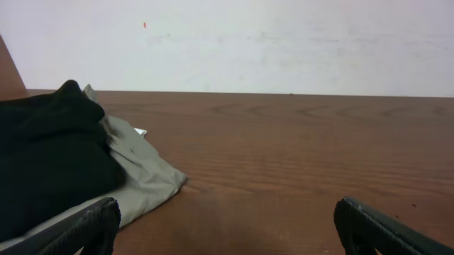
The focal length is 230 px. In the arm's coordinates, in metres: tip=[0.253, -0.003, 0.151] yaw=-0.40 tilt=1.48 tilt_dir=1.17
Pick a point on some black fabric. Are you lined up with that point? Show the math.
Black fabric: at (60, 170)
Going straight down, the gripper lands: below the picture
Error right in the picture ≈ -0.174 m
Error up in the picture ≈ 0.118 m
Picture right, in the arm's axes = (cos(yaw), sin(yaw)) = (cos(-0.40), sin(-0.40)) = (0.921, -0.389)
Picture up, in the arm's axes = (-sin(yaw), cos(yaw)) = (0.389, 0.921)
Move = error right * picture right + error up * picture up = -0.174 * (0.921, -0.389) + 0.118 * (0.389, 0.921) = (-0.114, 0.176) m
New position = tip + move = (0.253, -0.003) + (-0.114, 0.176) = (0.139, 0.173) m
Distance to move = sqrt((-0.114)^2 + 0.176^2) = 0.210 m
Lined up (within 0.02 m)? 0.210 >= 0.02, so no
